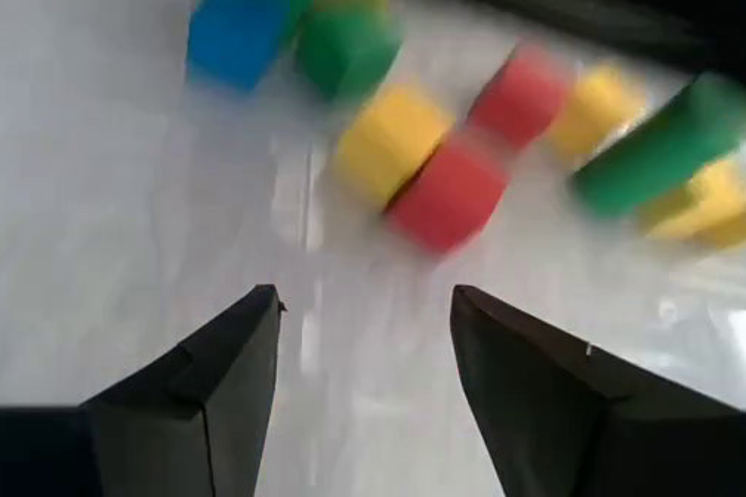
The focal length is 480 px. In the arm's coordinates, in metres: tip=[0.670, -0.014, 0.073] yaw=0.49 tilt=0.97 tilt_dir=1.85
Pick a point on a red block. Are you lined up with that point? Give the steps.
Red block: pixel (447, 194)
Spot straight below the gripper: (292, 381)
Gap right in the image ≈ 0.045 m
Gap up in the image ≈ 0.060 m
Image right, in the arm's axes = (cos(yaw), sin(yaw)) = (cos(0.49), sin(0.49)) = (0.882, 0.471)
Image up, in the arm's axes = (-sin(yaw), cos(yaw)) = (-0.471, 0.882)
Move = gap right · image right + gap up · image up = 0.045 · (0.882, 0.471) + 0.060 · (-0.471, 0.882) = (0.011, 0.074) m
Goal = tip + move = (0.670, -0.014) + (0.011, 0.074) = (0.681, 0.060) m
Length of the move = √(0.011² + 0.074²) = 0.075 m
Lined up (within 0.02 m)? 0.075 ≥ 0.02, so no
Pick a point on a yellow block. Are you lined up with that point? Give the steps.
Yellow block: pixel (391, 139)
Spot straight below the gripper: (292, 381)
Gap right in the image ≈ 0.023 m
Gap up in the image ≈ 0.077 m
Image right, in the arm's axes = (cos(yaw), sin(yaw)) = (cos(0.49), sin(0.49)) = (0.882, 0.471)
Image up, in the arm's axes = (-sin(yaw), cos(yaw)) = (-0.471, 0.882)
Move = gap right · image right + gap up · image up = 0.023 · (0.882, 0.471) + 0.077 · (-0.471, 0.882) = (-0.016, 0.079) m
Goal = tip + move = (0.670, -0.014) + (-0.016, 0.079) = (0.654, 0.065) m
Length of the move = √((-0.016)² + 0.079²) = 0.081 m
Lined up (within 0.02 m)? 0.081 ≥ 0.02, so no
